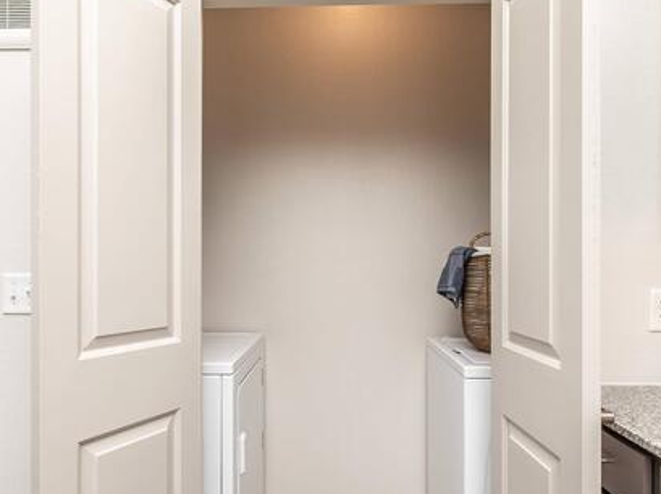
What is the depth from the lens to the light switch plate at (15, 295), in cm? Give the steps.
Edges: (16, 272), (16, 314)
Physical span across the view ≈ 12.7 cm
Span in pixels = 314 - 272 = 42 px
Focal length ≈ 550 px
Depth = focal length · physical span / span in pixels = 550 · 12.7 / 42 = 166.3 cm
